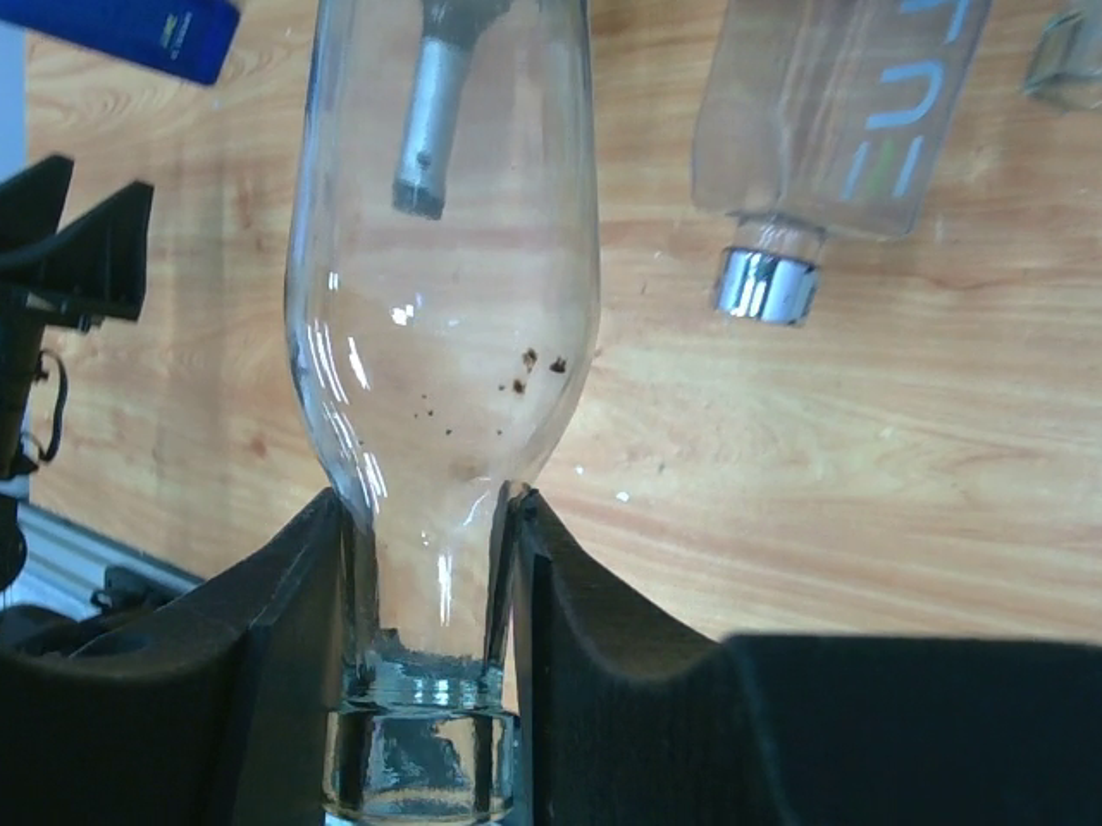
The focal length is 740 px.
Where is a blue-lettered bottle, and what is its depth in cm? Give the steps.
Location: (837, 73)
Edge pixels: (700, 115), (929, 176)
Size in pixels = sqrt((929 - 700)**2 + (176 - 115)**2) = 237 px
Physical size ~ 7.7 cm
Distance = focal length * physical size / size in pixels = 740 * 7.7 / 237 = 24.0 cm
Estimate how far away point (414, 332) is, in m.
0.12
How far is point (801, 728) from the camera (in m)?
0.03
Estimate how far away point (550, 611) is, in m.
0.09
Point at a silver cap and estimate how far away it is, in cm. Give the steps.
Location: (767, 283)
Edge pixels: (720, 278), (812, 296)
Size in pixels = sqrt((812 - 720)**2 + (296 - 278)**2) = 94 px
Physical size ~ 3.0 cm
Distance = focal length * physical size / size in pixels = 740 * 3.0 / 94 = 23.6 cm
